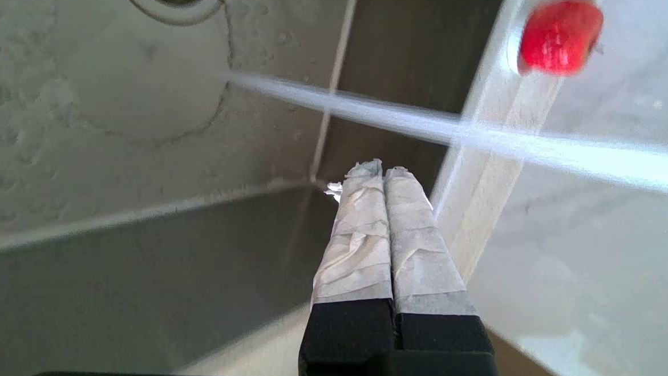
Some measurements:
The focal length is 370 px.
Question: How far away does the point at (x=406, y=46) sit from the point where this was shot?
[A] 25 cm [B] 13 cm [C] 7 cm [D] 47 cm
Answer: [D] 47 cm

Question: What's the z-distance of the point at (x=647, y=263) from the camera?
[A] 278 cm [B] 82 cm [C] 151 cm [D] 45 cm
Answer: [D] 45 cm

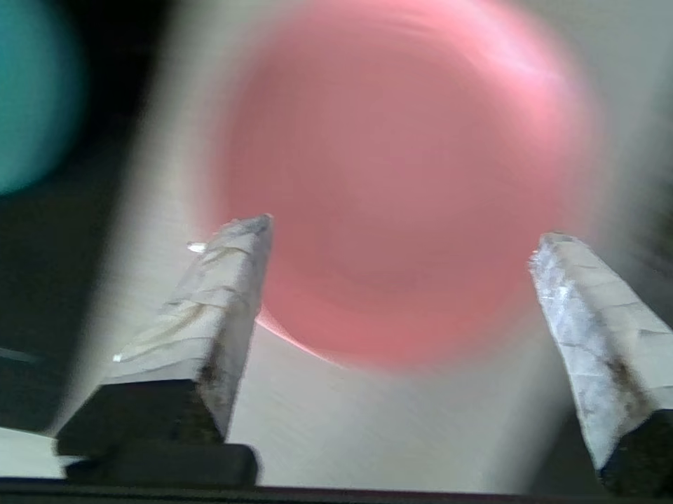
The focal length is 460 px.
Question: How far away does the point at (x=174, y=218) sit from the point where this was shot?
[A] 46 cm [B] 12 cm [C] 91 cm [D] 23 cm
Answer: [D] 23 cm

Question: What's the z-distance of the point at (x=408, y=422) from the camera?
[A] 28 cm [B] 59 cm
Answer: [A] 28 cm

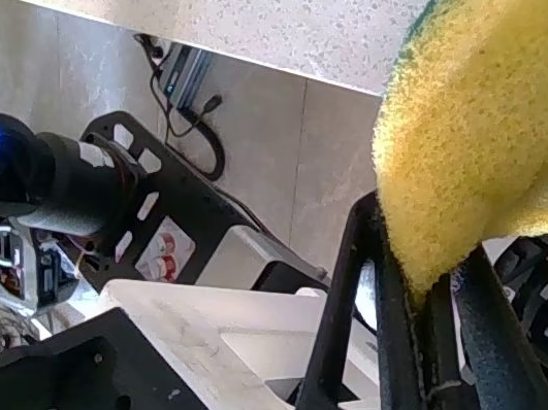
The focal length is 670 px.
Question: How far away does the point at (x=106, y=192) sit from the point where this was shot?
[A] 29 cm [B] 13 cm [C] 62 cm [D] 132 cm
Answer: [C] 62 cm

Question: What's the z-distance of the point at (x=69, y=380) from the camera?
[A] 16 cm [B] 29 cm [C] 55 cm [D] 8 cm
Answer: [B] 29 cm

